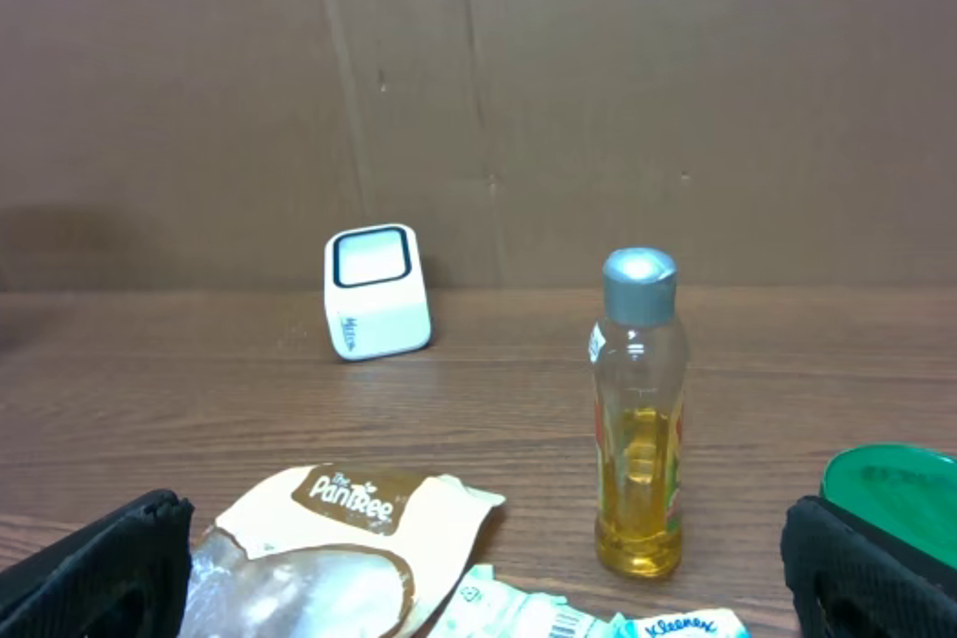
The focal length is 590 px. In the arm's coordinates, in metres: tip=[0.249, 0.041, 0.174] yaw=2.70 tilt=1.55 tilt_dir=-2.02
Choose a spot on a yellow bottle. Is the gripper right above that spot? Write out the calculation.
Yellow bottle: pixel (638, 347)
Going straight down, the gripper lands: below the picture
Offset right in the picture ~ 0.053 m
Offset up in the picture ~ 0.150 m
Picture right, in the arm's axes = (cos(yaw), sin(yaw)) = (cos(2.70), sin(2.70)) = (-0.904, 0.427)
Picture up, in the arm's axes = (-sin(yaw), cos(yaw)) = (-0.427, -0.904)
Move = offset right * picture right + offset up * picture up = 0.053 * (-0.904, 0.427) + 0.150 * (-0.427, -0.904) = (-0.112, -0.113) m
Target = tip + move = (0.249, 0.041) + (-0.112, -0.113) = (0.137, -0.072) m
Length of the move = sqrt((-0.112)**2 + (-0.113)**2) = 0.159 m
Lined up (within 0.02 m)? 0.159 >= 0.02, so no
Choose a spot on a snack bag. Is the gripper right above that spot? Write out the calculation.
Snack bag: pixel (330, 556)
Going straight down, the gripper lands: below the picture
Offset right in the picture ~ -0.106 m
Offset up in the picture ~ 0.148 m
Picture right, in the arm's axes = (cos(yaw), sin(yaw)) = (cos(2.70), sin(2.70)) = (-0.904, 0.427)
Picture up, in the arm's axes = (-sin(yaw), cos(yaw)) = (-0.427, -0.904)
Move = offset right * picture right + offset up * picture up = -0.106 * (-0.904, 0.427) + 0.148 * (-0.427, -0.904) = (0.033, -0.179) m
Target = tip + move = (0.249, 0.041) + (0.033, -0.179) = (0.282, -0.138) m
Length of the move = sqrt(0.033**2 + (-0.179)**2) = 0.182 m
Lined up (within 0.02 m)? 0.182 >= 0.02, so no
